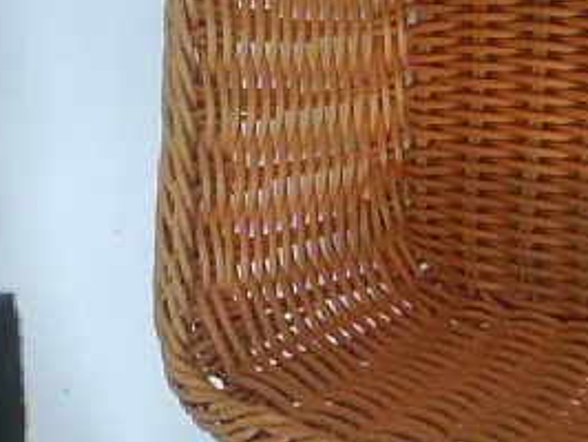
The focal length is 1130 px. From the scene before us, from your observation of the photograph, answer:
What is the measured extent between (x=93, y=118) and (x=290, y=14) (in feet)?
0.66

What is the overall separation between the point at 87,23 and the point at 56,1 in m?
0.03

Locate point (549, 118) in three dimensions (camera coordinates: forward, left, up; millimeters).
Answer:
(330, -75, 30)

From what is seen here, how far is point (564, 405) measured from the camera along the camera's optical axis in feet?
0.99

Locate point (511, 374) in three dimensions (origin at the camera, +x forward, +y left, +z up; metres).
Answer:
(0.320, -0.060, -0.043)

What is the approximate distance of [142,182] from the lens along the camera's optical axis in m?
0.51

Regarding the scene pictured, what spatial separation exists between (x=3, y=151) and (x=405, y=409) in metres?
0.34

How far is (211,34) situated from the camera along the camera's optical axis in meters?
0.34

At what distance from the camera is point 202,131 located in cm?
35.0

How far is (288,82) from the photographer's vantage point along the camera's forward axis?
35.8 centimetres

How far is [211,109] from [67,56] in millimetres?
217

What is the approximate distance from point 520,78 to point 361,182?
6.6cm

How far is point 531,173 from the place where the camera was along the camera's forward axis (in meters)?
0.34

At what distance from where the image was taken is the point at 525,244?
1.121 feet

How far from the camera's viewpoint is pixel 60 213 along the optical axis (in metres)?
0.56

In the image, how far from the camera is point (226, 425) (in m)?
0.34

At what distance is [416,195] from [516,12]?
0.235ft

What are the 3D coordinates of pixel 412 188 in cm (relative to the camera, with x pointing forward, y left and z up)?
(37.6, -3.9, 1.0)
